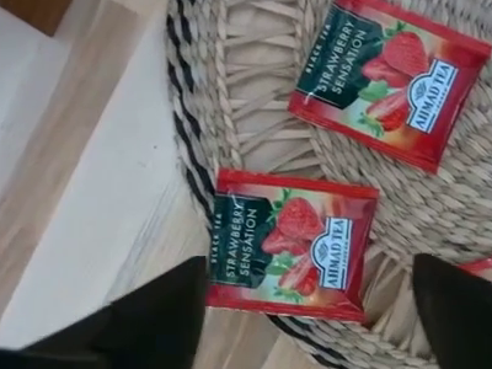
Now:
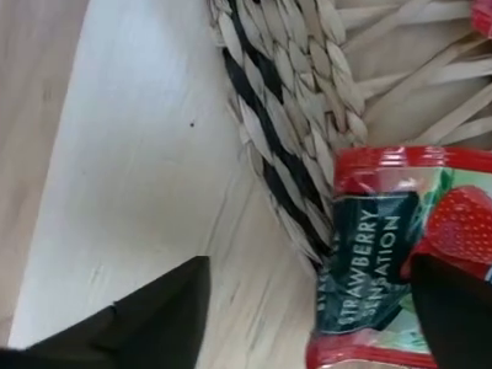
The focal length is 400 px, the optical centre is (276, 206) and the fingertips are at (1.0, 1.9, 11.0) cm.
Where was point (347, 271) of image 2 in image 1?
[228, 239]
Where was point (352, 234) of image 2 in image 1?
[230, 217]
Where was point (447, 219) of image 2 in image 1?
[288, 215]
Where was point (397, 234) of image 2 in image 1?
[256, 221]
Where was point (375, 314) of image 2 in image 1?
[249, 275]
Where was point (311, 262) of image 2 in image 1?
[207, 228]
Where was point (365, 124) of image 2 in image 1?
[239, 155]
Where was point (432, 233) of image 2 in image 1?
[280, 223]
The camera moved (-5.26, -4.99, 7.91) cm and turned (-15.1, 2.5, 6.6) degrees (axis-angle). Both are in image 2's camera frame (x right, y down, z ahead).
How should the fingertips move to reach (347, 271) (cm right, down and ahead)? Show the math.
Same point in image 1: (228, 239)
Lens distortion: small
With the camera's turn undone = (228, 239) rotated by (15.1, -2.5, -6.6) degrees = (208, 139)
Shift in x = 208 - 347 = -139 px
Pixels from centre = 208 - 276 = -68 px
Depth = (focal length * move right - pixels from centre * move ahead) / shift = (400 * (-5.26) - (-68) * 7.91) / (-139) = (-2104 - (-537.88)) / (-139) = -1566.12 / (-139) = 11.3 cm
Right of the camera = (x - centre x) * depth / focal length = (347 - 276) * 11.3 / 400 = 2.0 cm
Down from the camera = (y - centre y) * depth / focal length = (271 - 206) * 11.3 / 400 = 1.8 cm
From the fingertips = (right, down, depth) - fingertips = (2.0, 1.8, 11.3) - (1.0, 1.9, 11.0) = (1.0, -0.1, 0.3) cm
If I closed now, would that point be between the fingertips? yes
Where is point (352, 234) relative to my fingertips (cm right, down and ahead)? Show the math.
Same point in image 1: (230, 217)
Lens distortion: small
With the camera's turn undone = (230, 217) rotated by (15.1, -2.5, -6.6) degrees = (206, 116)
Shift in x = 206 - 352 = -146 px
Pixels from centre = 206 - 276 = -70 px
Depth = (focal length * move right - pixels from centre * move ahead) / shift = (400 * (-5.26) - (-70) * 7.91) / (-146) = (-2104 - (-553.7)) / (-146) = -1550.3 / (-146) = 10.6 cm
Right of the camera = (x - centre x) * depth / focal length = (352 - 276) * 10.6 / 400 = 2.0 cm
Down from the camera = (y - centre y) * depth / focal length = (234 - 206) * 10.6 / 400 = 0.7 cm
From the fingertips = (right, down, depth) - fingertips = (2.0, 0.7, 10.6) - (1.0, 1.9, 11.0) = (1.0, -1.2, -0.4) cm
If I closed now, would that point be between the fingertips? maybe
